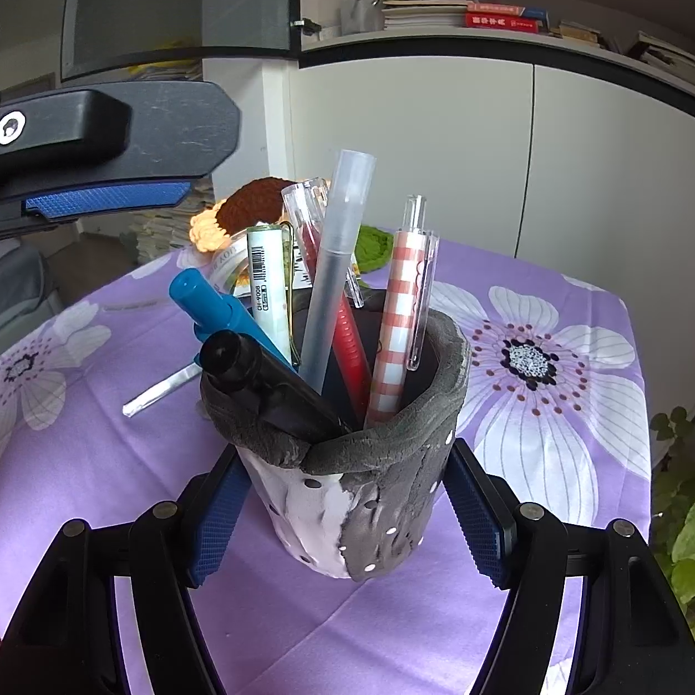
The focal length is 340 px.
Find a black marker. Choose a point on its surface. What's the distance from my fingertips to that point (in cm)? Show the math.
Where the fingertips would meet: pixel (350, 448), depth ≈ 12.9 cm
Black marker: pixel (238, 365), depth ≈ 5.4 cm
Ahead = object depth − fingertip depth = 5.4 − 12.9 = -7.5 cm
Right of the fingertips ≈ -1.9 cm
Down from the fingertips ≈ -3.5 cm
Distance = √(ahead² + right² + down²) = √((-7.5)² + (-1.9)² + (-3.5)²) = 8.5 cm
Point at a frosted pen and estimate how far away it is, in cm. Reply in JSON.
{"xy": [351, 177], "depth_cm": 8.0}
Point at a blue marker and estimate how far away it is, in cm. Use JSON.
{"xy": [213, 310], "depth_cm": 6.1}
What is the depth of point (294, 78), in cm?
57.1
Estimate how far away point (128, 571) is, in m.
0.055
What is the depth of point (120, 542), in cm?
6.1
